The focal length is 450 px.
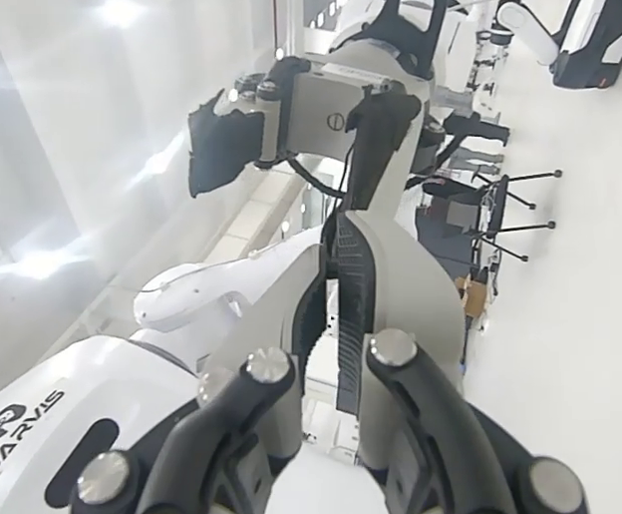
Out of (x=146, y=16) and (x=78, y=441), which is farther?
(x=146, y=16)

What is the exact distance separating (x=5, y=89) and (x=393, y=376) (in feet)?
17.902

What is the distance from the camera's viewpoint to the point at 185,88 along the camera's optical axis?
6209 millimetres

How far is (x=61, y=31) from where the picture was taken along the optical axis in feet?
15.005

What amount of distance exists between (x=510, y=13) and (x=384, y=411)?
327.8 centimetres

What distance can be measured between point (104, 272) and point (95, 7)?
10.153ft

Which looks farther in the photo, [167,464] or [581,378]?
[581,378]

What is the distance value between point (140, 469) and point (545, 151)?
426.5 cm

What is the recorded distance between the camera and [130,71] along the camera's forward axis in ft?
17.661

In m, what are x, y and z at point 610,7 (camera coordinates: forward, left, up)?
(2.274, -1.621, 1.349)

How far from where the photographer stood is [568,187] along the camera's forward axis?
2.966 metres

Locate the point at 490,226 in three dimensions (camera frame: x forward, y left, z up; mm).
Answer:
(3545, -1475, 261)

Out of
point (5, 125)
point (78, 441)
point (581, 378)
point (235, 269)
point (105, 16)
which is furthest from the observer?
point (105, 16)

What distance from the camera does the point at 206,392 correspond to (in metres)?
0.086

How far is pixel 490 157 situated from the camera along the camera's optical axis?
4539mm

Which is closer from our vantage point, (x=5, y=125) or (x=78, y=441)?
(x=78, y=441)

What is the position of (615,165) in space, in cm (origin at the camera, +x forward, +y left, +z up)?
(230.6, -165.3, 50.1)

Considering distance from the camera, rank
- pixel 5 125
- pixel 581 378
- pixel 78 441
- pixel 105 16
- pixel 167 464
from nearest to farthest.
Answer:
pixel 167 464 → pixel 78 441 → pixel 581 378 → pixel 5 125 → pixel 105 16

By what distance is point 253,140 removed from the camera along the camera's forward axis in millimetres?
192

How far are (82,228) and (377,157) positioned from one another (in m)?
5.894

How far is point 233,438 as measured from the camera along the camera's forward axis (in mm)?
76

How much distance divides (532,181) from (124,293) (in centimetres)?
524.7

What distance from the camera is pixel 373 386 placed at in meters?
0.085
